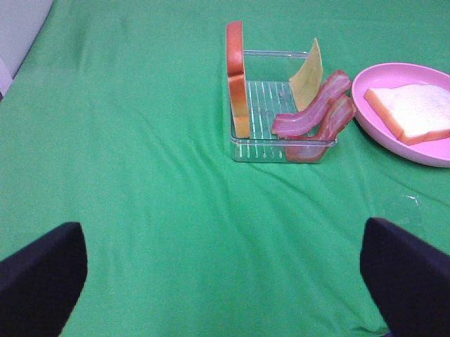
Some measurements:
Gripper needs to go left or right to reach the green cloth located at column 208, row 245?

left

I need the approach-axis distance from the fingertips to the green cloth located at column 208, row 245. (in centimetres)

22.1

